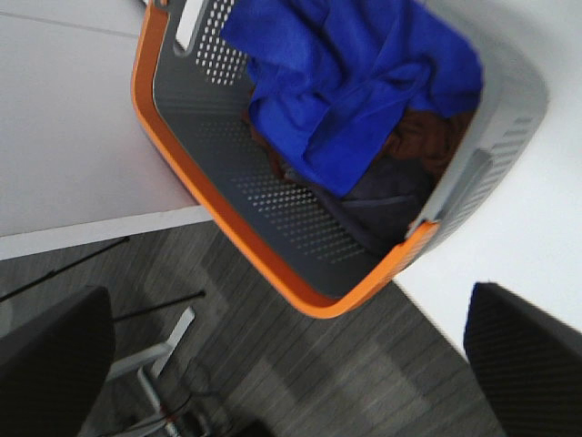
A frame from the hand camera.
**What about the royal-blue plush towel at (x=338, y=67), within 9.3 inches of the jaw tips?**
nope

